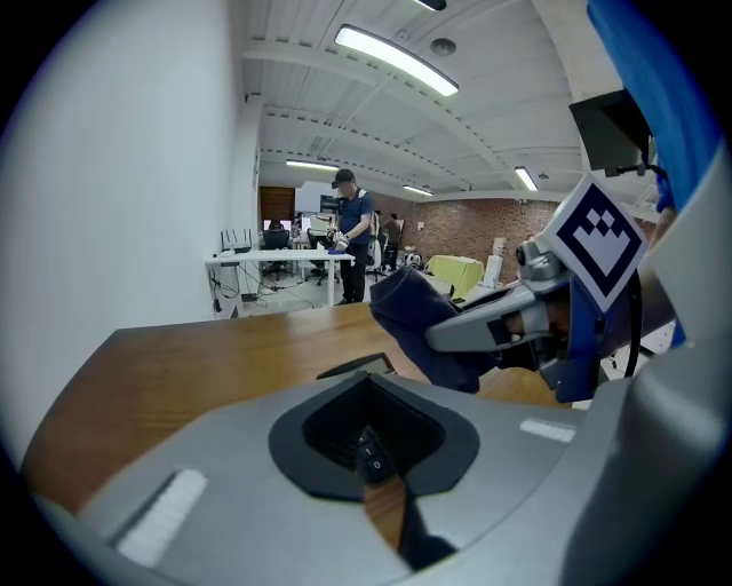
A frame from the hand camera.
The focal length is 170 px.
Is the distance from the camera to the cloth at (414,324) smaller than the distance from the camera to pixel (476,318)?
no

